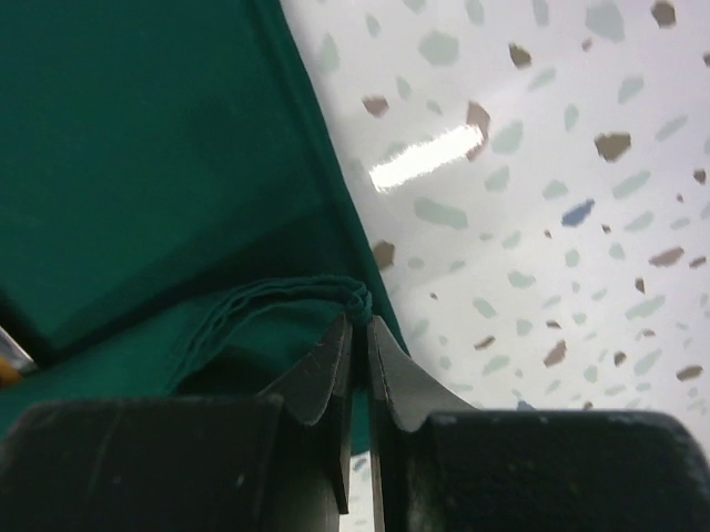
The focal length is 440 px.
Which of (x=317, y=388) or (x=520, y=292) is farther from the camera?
(x=520, y=292)

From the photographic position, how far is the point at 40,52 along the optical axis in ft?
0.564

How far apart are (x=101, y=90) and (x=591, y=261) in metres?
0.266

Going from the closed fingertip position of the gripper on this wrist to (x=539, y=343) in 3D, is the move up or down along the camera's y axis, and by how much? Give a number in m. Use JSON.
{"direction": "down", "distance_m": 0.028}

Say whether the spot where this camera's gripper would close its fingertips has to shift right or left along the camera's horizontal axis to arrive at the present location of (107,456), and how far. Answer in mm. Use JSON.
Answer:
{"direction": "left", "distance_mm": 17}

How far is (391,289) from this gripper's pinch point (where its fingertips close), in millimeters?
105

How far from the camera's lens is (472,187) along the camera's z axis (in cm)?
22.5

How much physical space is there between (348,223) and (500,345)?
5.31 inches

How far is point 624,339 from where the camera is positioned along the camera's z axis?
0.293m

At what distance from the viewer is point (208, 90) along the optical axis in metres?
0.186

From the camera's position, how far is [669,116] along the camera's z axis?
216 millimetres

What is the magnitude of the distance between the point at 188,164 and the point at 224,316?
0.073m

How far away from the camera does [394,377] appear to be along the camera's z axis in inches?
3.54

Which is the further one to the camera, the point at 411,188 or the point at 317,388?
the point at 411,188

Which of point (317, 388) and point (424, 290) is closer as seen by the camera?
point (317, 388)

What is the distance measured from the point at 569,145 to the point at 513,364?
5.77 inches

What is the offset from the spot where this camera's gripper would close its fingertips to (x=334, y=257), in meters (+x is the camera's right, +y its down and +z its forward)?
(-0.014, -0.026, 0.085)

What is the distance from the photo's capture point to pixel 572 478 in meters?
0.030

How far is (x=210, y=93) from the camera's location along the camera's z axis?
0.187 metres

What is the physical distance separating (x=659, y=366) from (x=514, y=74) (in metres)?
0.241

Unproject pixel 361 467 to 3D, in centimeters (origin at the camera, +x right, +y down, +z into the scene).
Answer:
(-0.2, 14.8, 33.0)

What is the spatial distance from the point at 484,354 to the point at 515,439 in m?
0.266

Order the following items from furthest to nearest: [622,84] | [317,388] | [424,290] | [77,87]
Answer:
[424,290] → [622,84] → [77,87] → [317,388]

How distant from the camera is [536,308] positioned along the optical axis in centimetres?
27.1

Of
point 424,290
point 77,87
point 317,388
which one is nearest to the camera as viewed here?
point 317,388

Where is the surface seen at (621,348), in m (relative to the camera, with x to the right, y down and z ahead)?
(0.177, 0.052, 0.297)

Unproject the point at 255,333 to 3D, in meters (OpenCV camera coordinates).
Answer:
(-0.052, 0.029, 0.211)
